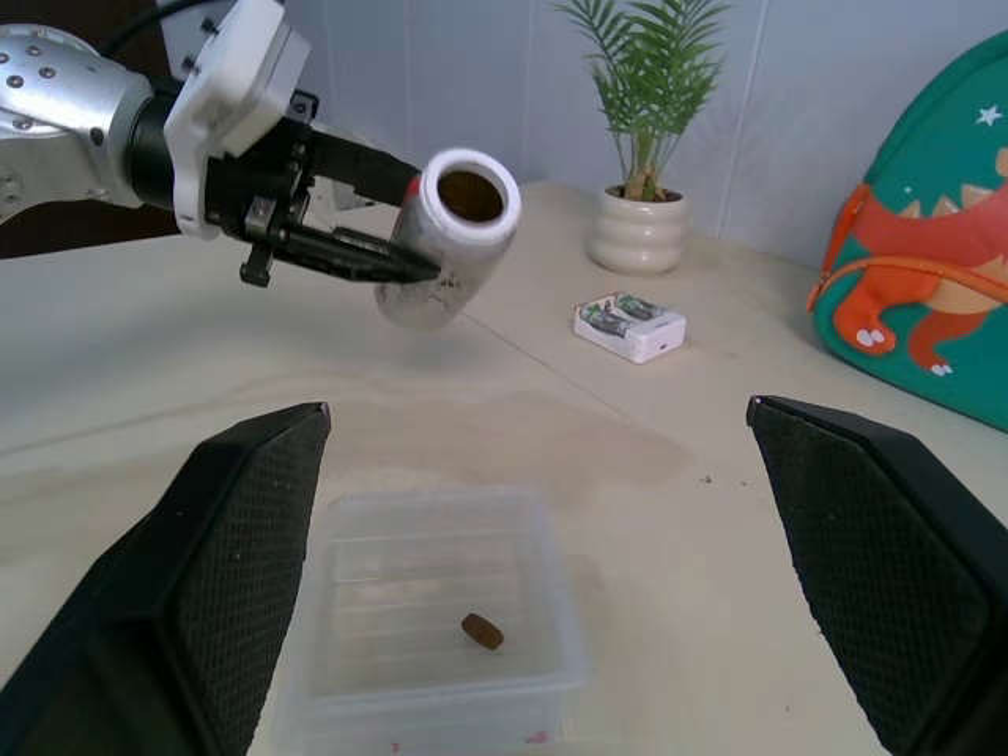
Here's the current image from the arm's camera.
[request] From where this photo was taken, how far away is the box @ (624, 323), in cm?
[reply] 49.3cm
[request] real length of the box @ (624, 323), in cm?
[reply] 8.6cm
